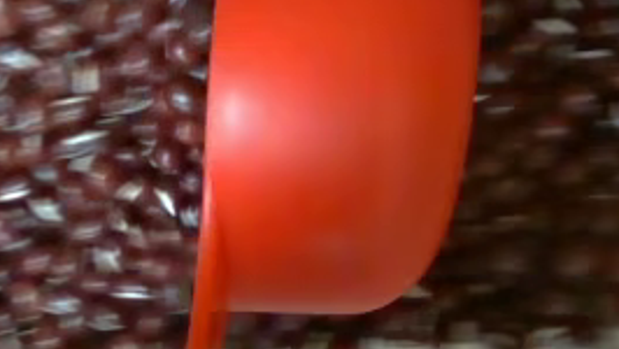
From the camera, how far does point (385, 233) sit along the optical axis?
0.097 meters

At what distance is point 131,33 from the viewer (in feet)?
0.393

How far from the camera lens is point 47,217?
127mm

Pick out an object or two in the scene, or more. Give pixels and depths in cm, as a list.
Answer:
- beans [31,105]: 12.2 cm
- orange-red scoop [333,84]: 9.2 cm

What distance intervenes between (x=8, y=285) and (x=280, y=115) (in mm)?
70

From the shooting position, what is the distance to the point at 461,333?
0.446ft

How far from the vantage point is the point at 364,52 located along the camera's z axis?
93mm

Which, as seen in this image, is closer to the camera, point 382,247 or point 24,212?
point 382,247

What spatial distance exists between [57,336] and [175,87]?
0.171 ft

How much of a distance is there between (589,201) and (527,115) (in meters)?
0.018

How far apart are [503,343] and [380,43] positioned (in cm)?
6.6

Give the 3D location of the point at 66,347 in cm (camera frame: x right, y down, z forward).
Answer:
(-4.5, 3.2, 13.5)

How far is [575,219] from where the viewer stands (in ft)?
0.433

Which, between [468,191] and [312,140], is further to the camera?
[468,191]

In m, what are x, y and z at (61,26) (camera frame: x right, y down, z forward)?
(-0.040, -0.024, 0.119)

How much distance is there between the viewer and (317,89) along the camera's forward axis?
0.301ft

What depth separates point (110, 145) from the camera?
0.124 meters
